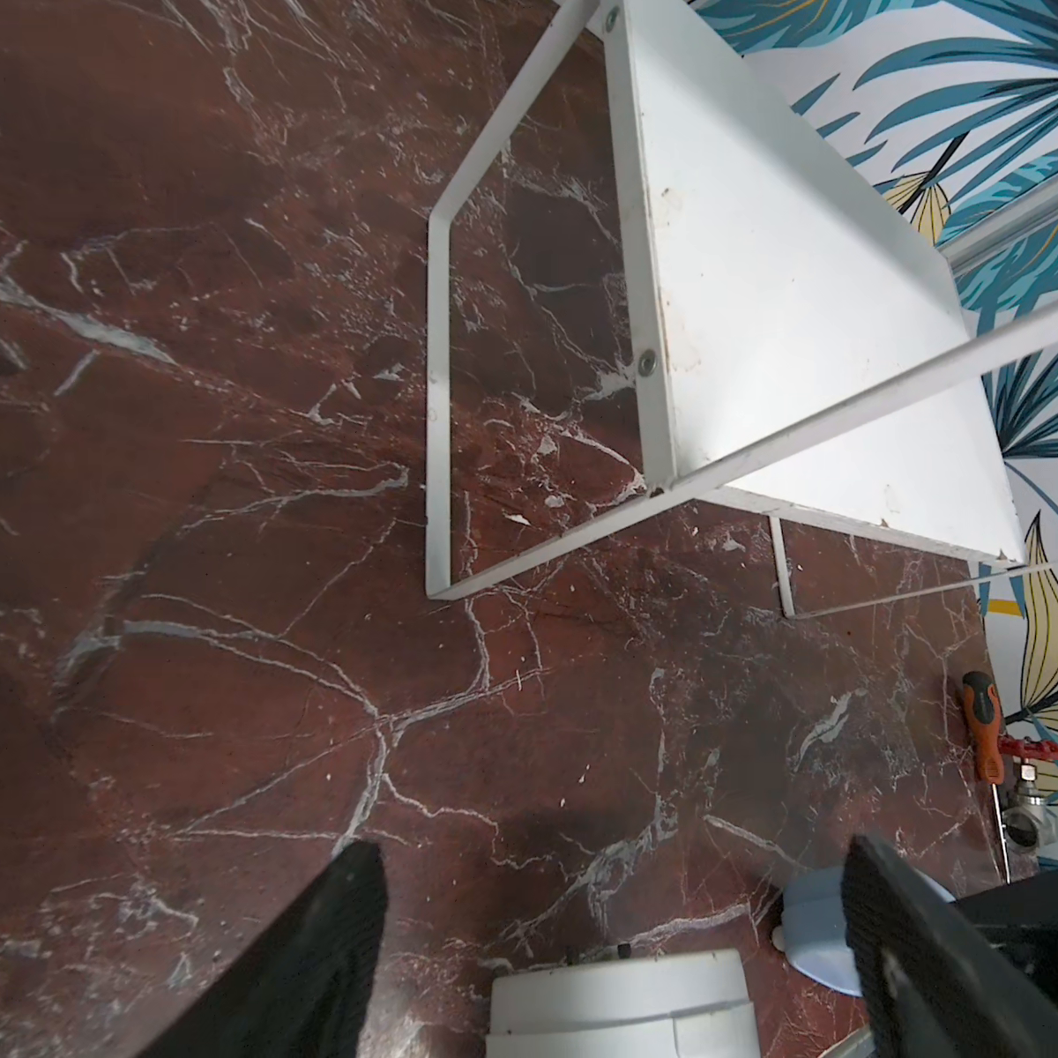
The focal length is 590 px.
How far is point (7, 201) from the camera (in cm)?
21.4
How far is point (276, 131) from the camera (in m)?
0.288
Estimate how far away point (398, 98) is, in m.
0.342
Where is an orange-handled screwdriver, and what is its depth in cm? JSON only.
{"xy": [983, 725], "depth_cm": 59.5}
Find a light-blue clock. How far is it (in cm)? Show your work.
Position in the image: (811, 925)
Endpoints: (802, 873), (819, 982)
Size in pixels = √((819 - 802)² + (982 - 873)²) = 110 px
Real size ≈ 6.3 cm
Depth = focal length × real size / size in pixels = 590 × 6.3 / 110 = 33.8 cm
